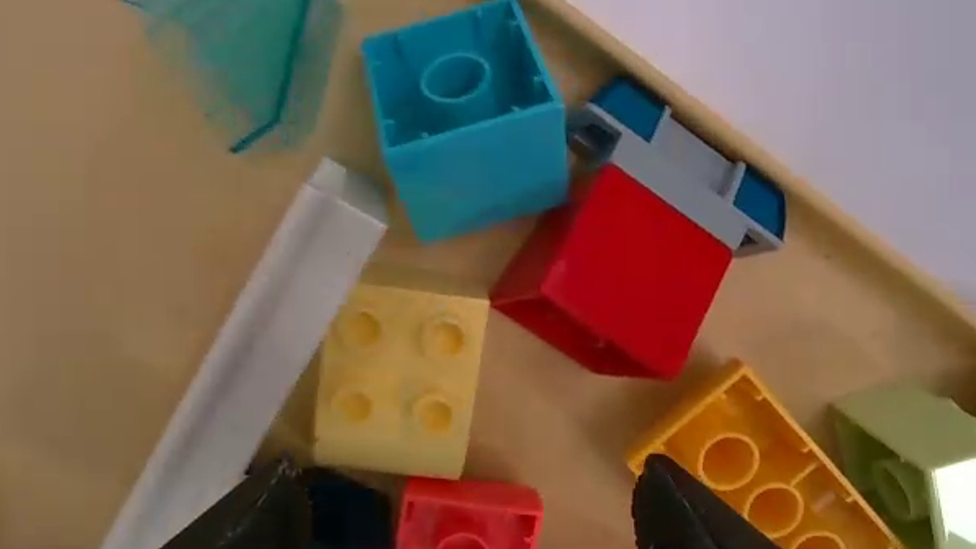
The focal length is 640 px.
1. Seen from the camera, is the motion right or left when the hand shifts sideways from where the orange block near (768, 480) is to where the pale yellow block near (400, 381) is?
left
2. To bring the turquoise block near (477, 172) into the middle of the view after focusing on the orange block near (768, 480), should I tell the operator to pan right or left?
left
